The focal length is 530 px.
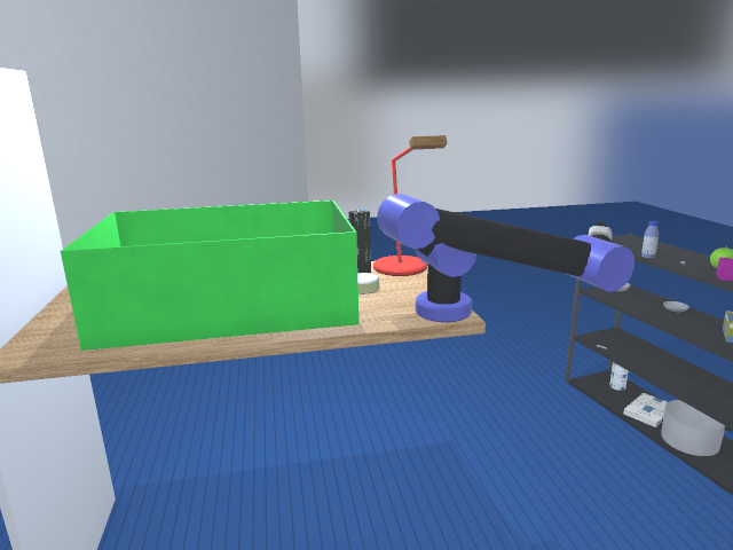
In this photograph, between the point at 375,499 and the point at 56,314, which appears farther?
the point at 375,499

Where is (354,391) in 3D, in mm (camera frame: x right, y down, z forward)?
(-56, 538, 2433)

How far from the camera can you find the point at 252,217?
1.49 meters

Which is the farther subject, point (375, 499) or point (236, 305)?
point (375, 499)

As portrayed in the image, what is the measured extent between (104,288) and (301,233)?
23.08 inches

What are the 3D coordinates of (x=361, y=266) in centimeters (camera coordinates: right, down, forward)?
(-1.5, -2.4, 148.0)

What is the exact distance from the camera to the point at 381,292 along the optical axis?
141.7cm

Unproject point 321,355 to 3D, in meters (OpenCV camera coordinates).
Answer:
(-0.239, 0.427, 2.778)

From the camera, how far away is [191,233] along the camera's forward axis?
147.3 centimetres

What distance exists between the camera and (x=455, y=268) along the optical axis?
1.19 meters

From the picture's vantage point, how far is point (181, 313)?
1.13 meters

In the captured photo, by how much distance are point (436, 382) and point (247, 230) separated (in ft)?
4.46

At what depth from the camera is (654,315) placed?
203.3 centimetres

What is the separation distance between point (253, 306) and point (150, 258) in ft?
0.77

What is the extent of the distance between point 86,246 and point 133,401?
4.680 ft

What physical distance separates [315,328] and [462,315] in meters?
0.34

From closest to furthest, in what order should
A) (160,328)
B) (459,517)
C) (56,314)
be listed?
1. (160,328)
2. (56,314)
3. (459,517)

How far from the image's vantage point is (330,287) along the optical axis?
1178 mm

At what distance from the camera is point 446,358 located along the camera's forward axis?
8.943ft

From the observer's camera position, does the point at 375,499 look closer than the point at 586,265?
No

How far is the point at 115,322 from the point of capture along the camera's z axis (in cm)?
111.3

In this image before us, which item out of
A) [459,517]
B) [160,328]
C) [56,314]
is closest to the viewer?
[160,328]

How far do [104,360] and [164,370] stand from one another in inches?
66.22
